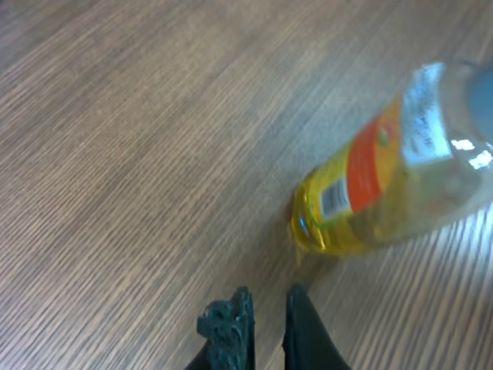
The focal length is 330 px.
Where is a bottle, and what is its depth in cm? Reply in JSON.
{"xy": [432, 159], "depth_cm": 10.5}
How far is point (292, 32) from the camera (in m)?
0.272
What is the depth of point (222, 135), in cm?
22.9
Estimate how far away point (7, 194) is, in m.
0.187
